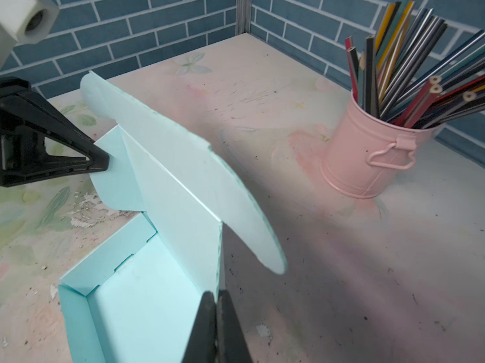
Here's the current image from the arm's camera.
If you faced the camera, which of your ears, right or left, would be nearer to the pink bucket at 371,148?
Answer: left
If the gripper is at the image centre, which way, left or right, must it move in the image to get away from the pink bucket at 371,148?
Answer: left
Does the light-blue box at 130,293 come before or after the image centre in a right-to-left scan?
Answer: after
